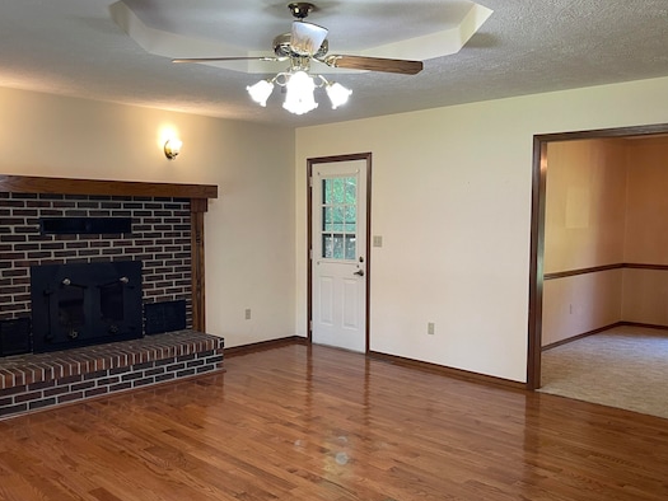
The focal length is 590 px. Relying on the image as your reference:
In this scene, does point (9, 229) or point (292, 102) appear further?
point (9, 229)

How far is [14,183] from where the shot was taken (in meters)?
4.31

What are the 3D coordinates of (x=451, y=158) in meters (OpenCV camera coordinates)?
(1.05, -0.83, 5.36)

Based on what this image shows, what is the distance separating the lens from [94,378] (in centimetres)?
450

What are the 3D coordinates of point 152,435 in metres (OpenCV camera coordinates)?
(-1.19, 1.21, 3.79)

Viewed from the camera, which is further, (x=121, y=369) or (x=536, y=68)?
(x=121, y=369)

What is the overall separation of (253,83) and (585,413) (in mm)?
3398

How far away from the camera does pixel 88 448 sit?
357cm

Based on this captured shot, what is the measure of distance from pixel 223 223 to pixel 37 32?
3.05m

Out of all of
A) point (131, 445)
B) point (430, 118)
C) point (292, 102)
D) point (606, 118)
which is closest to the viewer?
point (292, 102)

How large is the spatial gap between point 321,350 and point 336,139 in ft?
7.40

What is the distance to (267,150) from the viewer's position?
21.0 ft

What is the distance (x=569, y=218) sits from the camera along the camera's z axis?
6828 mm

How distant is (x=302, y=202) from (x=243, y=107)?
169 cm

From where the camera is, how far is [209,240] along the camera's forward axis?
587cm

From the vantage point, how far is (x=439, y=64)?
12.4 ft

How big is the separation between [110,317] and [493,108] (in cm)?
377

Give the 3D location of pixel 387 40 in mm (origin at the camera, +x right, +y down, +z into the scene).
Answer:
(339, -1342, 3803)

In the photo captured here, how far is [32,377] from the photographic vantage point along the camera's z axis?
411 cm

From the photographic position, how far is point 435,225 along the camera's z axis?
216 inches

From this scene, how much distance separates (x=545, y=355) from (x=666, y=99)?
293 centimetres

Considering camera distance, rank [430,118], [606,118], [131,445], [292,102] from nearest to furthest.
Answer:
[292,102], [131,445], [606,118], [430,118]

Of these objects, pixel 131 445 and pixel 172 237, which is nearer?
pixel 131 445
